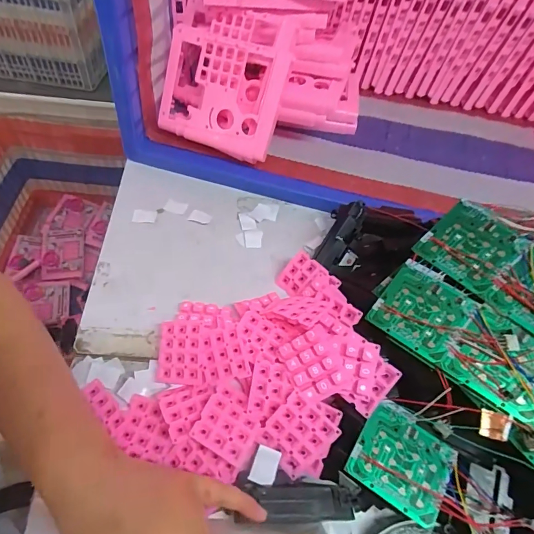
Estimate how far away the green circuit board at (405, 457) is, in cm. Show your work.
Opposite edges: (361, 430), (446, 490)
Real size ~ 8.6 cm
Size in pixels = sqrt((446 - 361)**2 + (490 - 430)**2) = 104 px
Focal length ~ 380 px
Distance = focal length * real size / size in pixels = 380 * 8.6 / 104 = 31.4 cm
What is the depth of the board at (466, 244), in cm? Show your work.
Opposite edges: (424, 235), (497, 290)
Real size ~ 8.5 cm
Size in pixels = sqrt((497 - 424)**2 + (290 - 235)**2) = 91 px
Distance = focal length * real size / size in pixels = 380 * 8.5 / 91 = 35.5 cm
